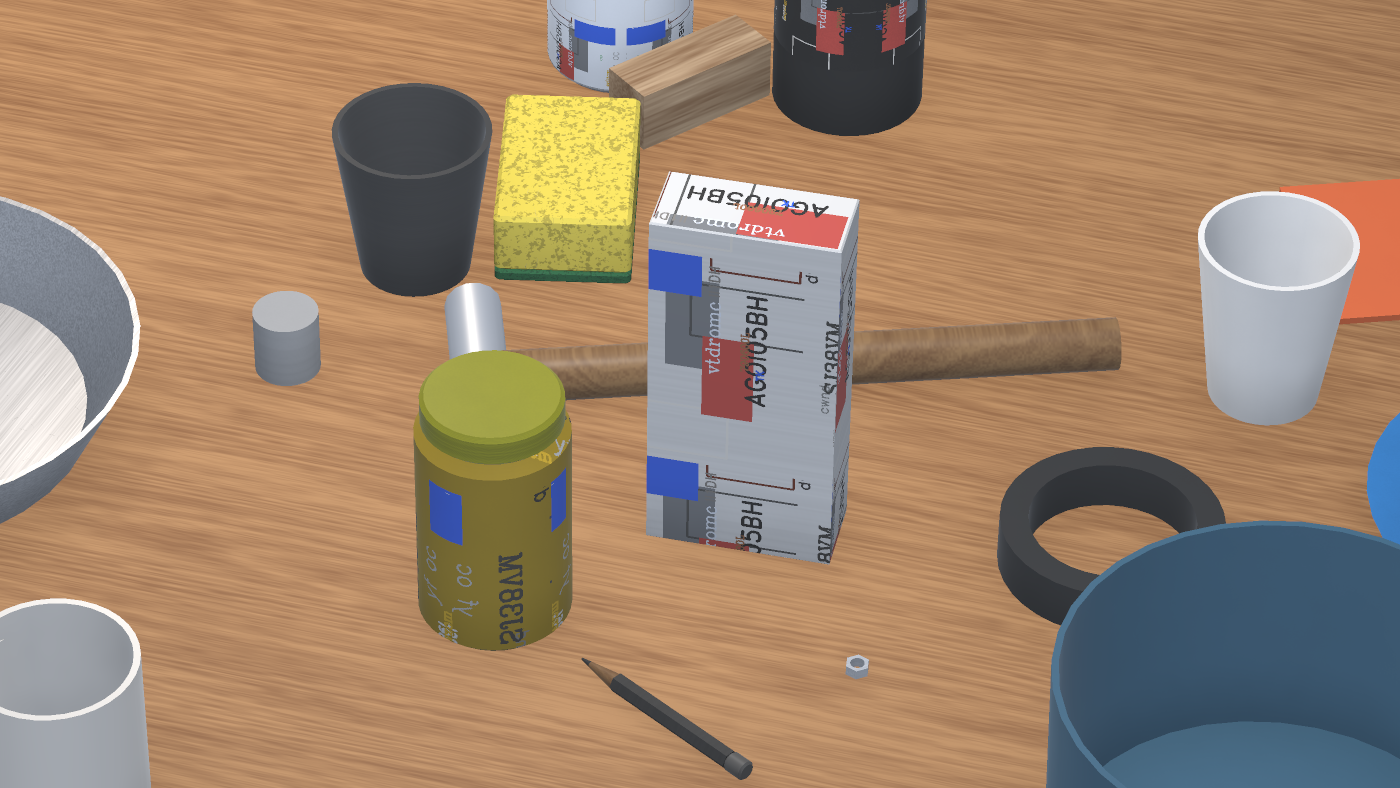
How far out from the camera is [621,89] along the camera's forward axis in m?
2.554

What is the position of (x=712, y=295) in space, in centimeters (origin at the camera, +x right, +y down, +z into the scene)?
(0.5, -4.3, 223.7)

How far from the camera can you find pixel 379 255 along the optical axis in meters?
2.452

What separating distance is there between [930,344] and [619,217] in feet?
0.544

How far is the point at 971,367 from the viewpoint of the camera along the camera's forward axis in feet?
7.904

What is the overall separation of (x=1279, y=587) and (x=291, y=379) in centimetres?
49.9

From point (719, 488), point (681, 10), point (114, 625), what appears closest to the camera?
point (114, 625)

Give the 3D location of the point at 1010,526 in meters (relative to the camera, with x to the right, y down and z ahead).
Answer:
(0.139, 0.060, 2.307)

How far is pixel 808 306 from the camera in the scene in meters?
2.229

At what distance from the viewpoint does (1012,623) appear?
229.3 cm

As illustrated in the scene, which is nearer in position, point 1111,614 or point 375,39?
point 1111,614

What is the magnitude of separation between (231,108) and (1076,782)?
0.703 meters

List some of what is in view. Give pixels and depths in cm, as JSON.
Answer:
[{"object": "box", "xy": [750, 366], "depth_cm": 225.7}]

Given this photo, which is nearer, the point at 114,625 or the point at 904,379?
the point at 114,625

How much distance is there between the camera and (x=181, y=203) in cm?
252.1

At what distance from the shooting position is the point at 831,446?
2.276 m

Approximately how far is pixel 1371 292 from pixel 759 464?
357mm

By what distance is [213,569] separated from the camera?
7.590 feet
